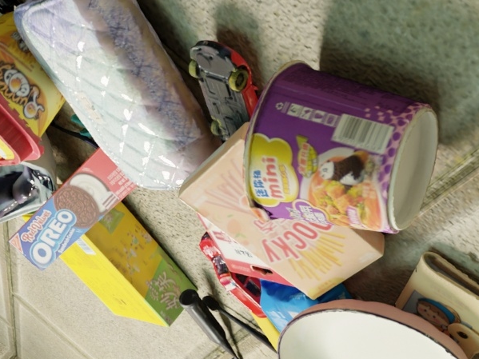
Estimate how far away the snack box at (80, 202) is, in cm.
80.8
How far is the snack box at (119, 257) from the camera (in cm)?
99.1
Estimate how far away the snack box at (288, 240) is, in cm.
60.6
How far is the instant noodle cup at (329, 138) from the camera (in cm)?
48.7
